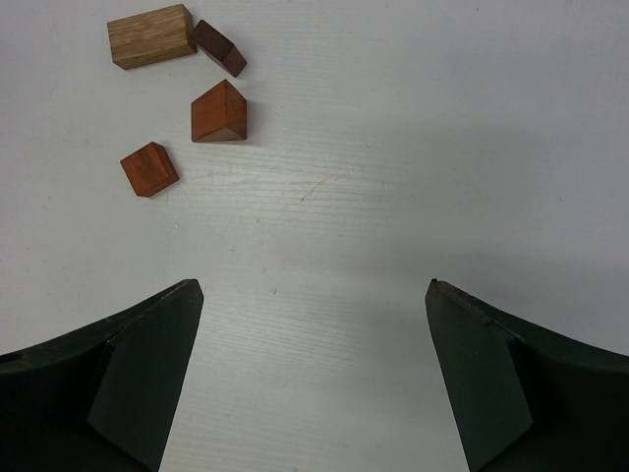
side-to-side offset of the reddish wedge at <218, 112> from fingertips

left by 6.0 centimeters

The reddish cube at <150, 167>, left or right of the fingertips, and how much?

left by 11.4 centimeters

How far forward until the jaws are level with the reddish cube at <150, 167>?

approximately 13.0 centimeters

